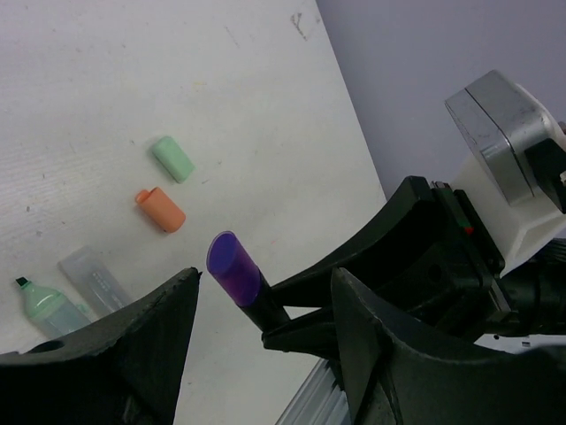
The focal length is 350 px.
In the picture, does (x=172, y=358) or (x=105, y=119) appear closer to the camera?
(x=172, y=358)

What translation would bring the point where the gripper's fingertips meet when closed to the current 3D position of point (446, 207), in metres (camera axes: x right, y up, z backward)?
(0.085, 0.028, -0.019)

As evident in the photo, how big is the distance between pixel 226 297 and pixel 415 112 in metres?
0.51

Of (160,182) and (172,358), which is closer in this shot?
(172,358)

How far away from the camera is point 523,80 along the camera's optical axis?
1.785 ft

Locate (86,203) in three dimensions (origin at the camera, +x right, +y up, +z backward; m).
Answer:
(-0.162, 0.010, -0.273)

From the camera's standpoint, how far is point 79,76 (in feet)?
0.93

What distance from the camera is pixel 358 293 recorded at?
0.11 metres

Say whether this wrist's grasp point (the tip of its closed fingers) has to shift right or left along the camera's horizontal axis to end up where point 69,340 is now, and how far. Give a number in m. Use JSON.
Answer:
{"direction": "left", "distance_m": 0.040}

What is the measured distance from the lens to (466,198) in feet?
0.57

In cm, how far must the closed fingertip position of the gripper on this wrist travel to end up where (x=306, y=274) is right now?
6.4

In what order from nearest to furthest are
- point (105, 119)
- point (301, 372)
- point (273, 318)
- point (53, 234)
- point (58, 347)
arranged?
point (58, 347) → point (273, 318) → point (53, 234) → point (105, 119) → point (301, 372)

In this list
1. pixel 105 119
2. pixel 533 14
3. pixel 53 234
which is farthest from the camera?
pixel 533 14

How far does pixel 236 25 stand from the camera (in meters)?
0.44

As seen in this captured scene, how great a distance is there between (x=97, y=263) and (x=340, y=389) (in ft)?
1.18

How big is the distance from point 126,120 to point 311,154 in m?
0.28

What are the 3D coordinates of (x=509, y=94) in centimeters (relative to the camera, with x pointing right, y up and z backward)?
(8.2, 4.5, -12.6)

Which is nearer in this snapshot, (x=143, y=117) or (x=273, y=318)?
(x=273, y=318)

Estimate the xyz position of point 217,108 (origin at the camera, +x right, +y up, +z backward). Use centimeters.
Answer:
(-8.2, 12.2, -39.5)

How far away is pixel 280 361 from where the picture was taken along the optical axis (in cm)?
40.5

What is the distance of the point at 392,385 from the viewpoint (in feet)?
0.24

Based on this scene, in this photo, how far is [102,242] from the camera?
0.28m

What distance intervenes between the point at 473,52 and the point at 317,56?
0.849 feet

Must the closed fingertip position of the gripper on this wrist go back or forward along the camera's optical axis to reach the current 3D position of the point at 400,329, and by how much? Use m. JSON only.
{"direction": "back", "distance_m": 0.066}

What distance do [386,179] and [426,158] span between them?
0.311 feet

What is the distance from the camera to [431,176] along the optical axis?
0.68 m

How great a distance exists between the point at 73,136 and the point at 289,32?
0.39 m
